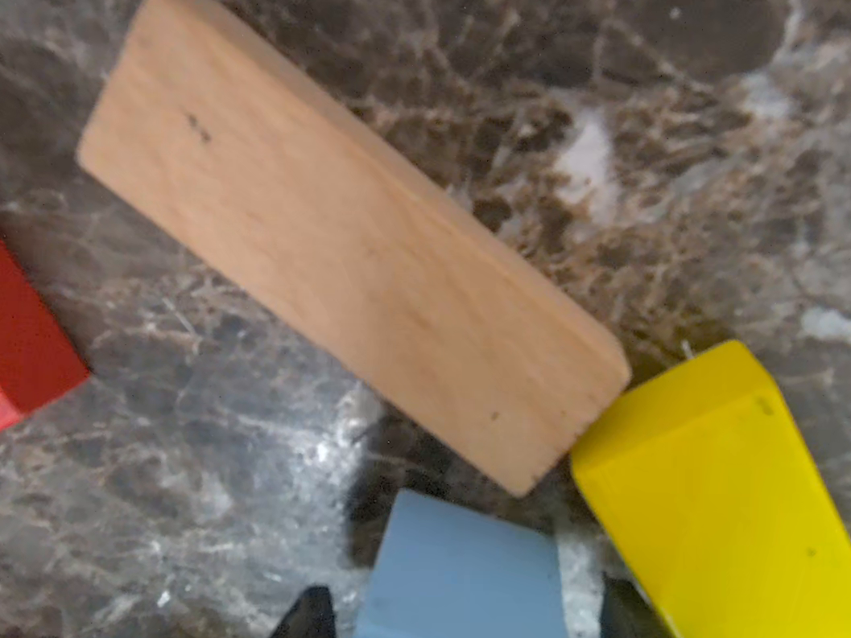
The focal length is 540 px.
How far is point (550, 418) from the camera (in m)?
0.076
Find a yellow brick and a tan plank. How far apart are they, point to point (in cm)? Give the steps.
Yellow brick: pixel (692, 466), depth ≈ 7.6 cm
Tan plank: pixel (221, 141), depth ≈ 6.8 cm
Offset across the image ≈ 7.4 cm
Depth offset = 7.6 − 6.8 = 0.8 cm
Distance = √(offset across the image² + depth offset²) = √(7.4² + 0.8²) = 7.4 cm
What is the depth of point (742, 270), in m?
0.081
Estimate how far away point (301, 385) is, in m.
0.094
